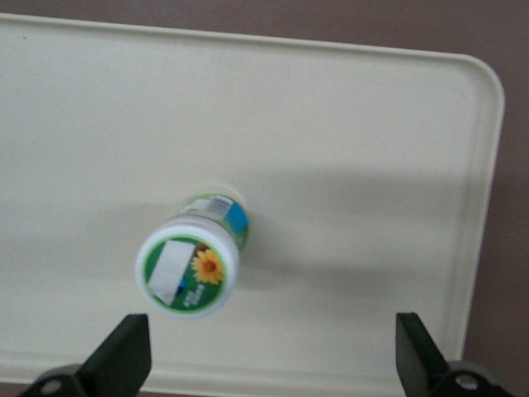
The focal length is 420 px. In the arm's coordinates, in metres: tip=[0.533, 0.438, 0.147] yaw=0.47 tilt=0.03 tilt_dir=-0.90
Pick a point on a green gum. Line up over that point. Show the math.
Green gum: pixel (189, 261)
Where the gripper would land: (287, 211)
Gap right in the picture ≈ -0.050 m
Gap up in the picture ≈ -0.004 m
Picture right, in the arm's axes = (cos(yaw), sin(yaw)) = (cos(0.47), sin(0.47)) = (0.892, 0.453)
Picture up, in the arm's axes = (-sin(yaw), cos(yaw)) = (-0.453, 0.892)
Move = gap right * picture right + gap up * picture up = -0.050 * (0.892, 0.453) + (-0.004) * (-0.453, 0.892) = (-0.043, -0.026) m
Target = tip + move = (0.533, 0.438) + (-0.043, -0.026) = (0.490, 0.412) m
Distance to move = sqrt((-0.043)^2 + (-0.026)^2) = 0.050 m
Lined up already (within 0.02 m)? 0.050 >= 0.02, so no
